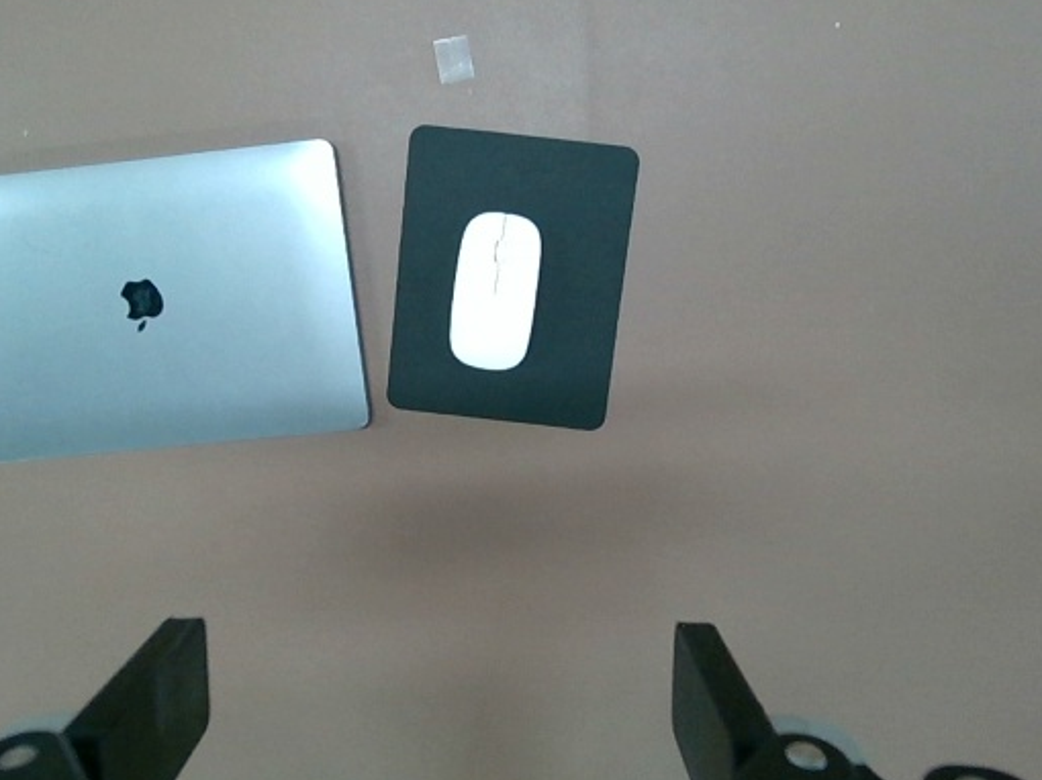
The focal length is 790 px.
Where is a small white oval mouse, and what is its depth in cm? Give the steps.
Pixel: (493, 307)
Opposite edges: (485, 367), (505, 214)
Size in the image = sqrt((505 - 485)^2 + (367 - 214)^2) = 154 px
Actual size ≈ 11.1 cm
Distance = focal length * actual size / size in the image = 790 * 11.1 / 154 = 56.9 cm
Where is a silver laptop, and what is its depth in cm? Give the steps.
Pixel: (144, 303)
Opposite edges: (130, 162), (162, 446)
Size in the image = sqrt((162 - 130)^2 + (446 - 162)^2) = 286 px
Actual size ≈ 20.8 cm
Distance = focal length * actual size / size in the image = 790 * 20.8 / 286 = 57.5 cm
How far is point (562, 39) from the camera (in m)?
0.542
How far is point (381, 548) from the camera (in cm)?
60.9
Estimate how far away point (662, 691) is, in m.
0.620
